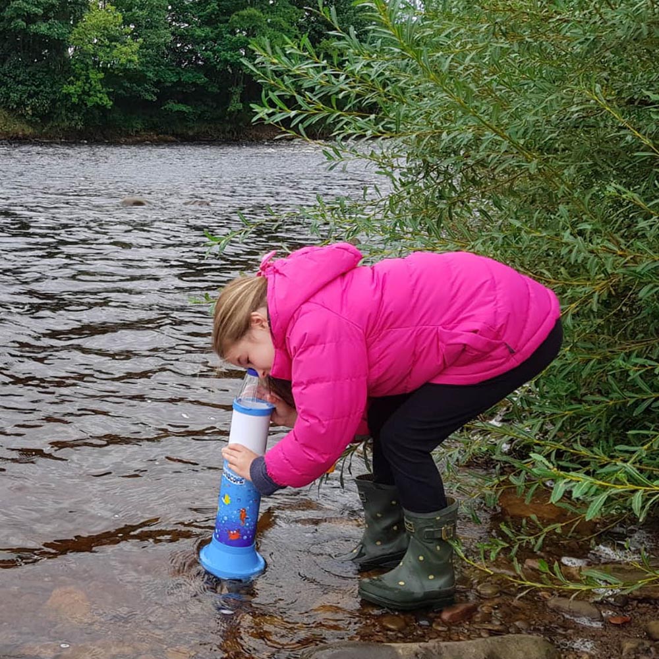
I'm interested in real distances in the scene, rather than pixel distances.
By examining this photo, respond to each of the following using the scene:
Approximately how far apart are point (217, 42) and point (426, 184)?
163 feet

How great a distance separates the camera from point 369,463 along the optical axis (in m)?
4.27

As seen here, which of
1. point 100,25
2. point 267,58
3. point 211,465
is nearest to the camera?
point 267,58

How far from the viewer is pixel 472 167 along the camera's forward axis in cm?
395

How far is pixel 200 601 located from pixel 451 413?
1261 mm

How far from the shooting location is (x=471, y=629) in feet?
10.1

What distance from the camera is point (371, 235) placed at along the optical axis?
4195mm

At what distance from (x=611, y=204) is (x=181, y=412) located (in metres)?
3.16

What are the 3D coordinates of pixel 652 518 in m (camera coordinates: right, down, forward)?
(1.49, 0.87, 3.79)

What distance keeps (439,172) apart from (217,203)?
13234 millimetres

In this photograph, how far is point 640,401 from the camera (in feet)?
10.8

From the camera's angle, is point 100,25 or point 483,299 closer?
point 483,299

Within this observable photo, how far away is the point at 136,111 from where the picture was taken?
44.1m

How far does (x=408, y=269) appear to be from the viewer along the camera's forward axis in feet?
10.1

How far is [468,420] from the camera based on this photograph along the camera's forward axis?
124 inches

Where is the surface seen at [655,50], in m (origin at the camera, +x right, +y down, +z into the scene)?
(1.25, -1.07, 3.13)

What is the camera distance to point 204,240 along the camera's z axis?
12.3m

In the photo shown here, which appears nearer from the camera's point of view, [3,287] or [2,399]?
[2,399]

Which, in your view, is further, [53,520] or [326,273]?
[53,520]

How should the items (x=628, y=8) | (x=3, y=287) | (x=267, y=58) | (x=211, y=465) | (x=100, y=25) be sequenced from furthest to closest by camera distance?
(x=100, y=25) > (x=3, y=287) > (x=211, y=465) > (x=267, y=58) > (x=628, y=8)

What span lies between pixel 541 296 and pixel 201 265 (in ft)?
24.9

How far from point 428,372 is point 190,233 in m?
10.2

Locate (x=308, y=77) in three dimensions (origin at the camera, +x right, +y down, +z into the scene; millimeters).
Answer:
(-97, -1141, 3705)
